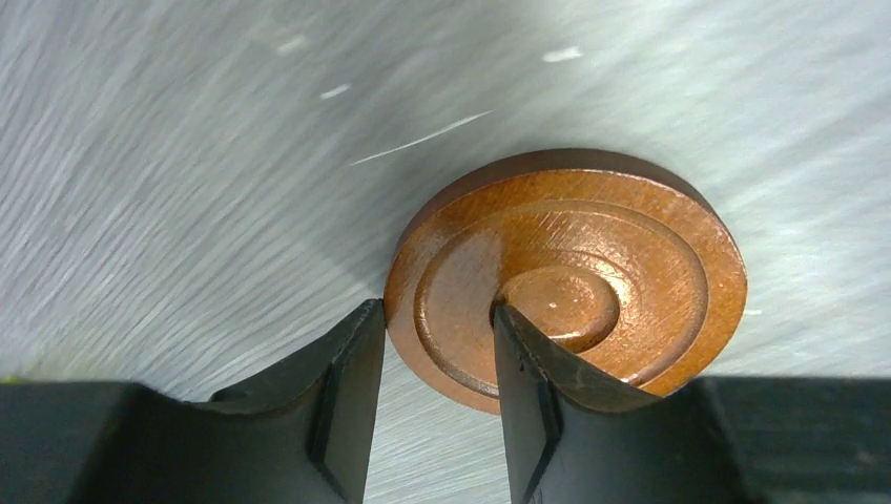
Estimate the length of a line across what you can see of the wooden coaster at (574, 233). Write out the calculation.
Actual span ≈ 10.4 cm
Opposite edges: (384, 297), (739, 257)
Span in pixels = √((739 - 384)² + (297 - 257)²) = 357 px
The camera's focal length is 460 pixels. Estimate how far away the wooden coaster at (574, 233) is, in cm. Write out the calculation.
Distance = focal length · actual span / span in pixels = 460 · 10.4 / 357 = 13.4 cm
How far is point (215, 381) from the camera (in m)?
0.199
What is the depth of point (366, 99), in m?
0.115
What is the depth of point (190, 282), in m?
0.161
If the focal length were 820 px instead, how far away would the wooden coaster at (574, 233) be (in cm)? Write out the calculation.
Distance = focal length · actual span / span in pixels = 820 · 10.4 / 357 = 23.9 cm
